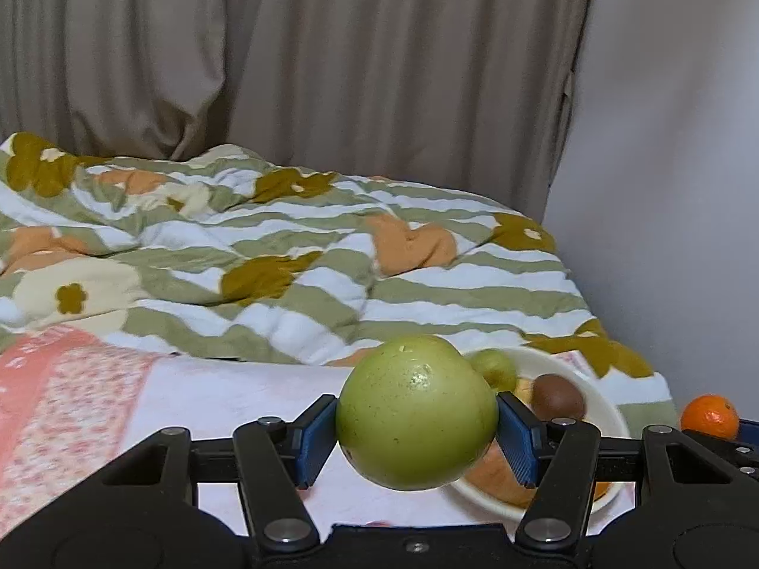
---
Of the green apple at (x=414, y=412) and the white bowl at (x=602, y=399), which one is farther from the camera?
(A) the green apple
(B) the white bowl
B
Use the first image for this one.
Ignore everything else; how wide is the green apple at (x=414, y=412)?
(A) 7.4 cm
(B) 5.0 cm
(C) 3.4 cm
B
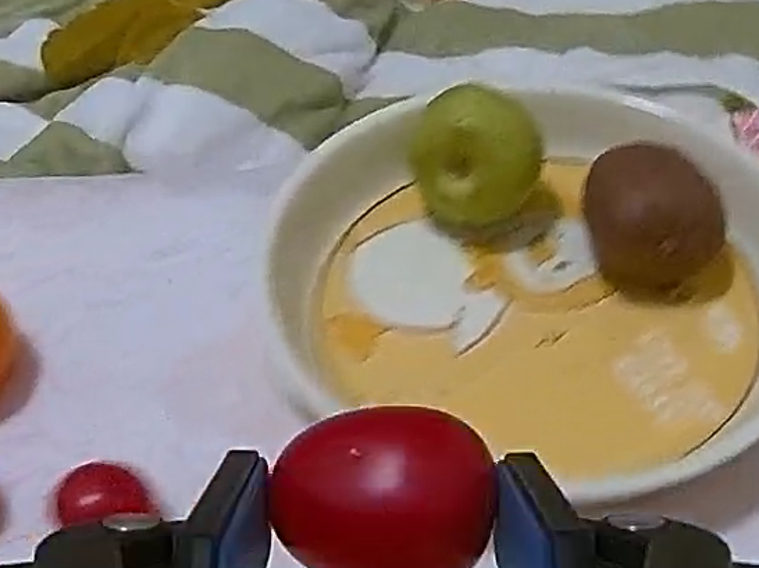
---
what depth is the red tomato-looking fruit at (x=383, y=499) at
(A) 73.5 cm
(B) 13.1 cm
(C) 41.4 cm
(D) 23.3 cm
B
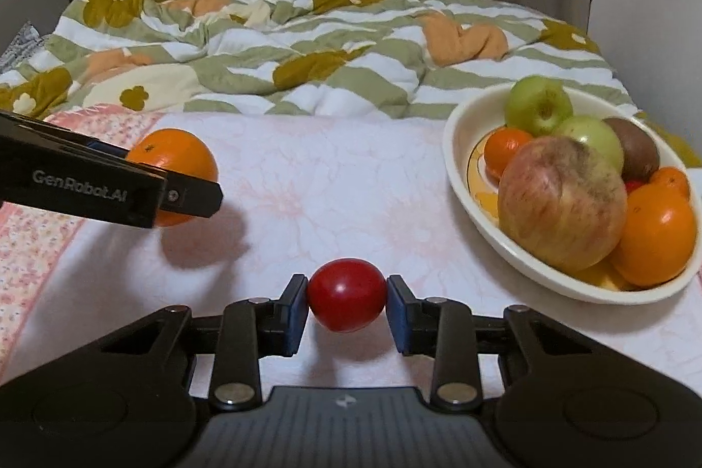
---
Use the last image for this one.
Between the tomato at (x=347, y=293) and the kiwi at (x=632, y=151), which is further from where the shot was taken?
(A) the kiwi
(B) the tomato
A
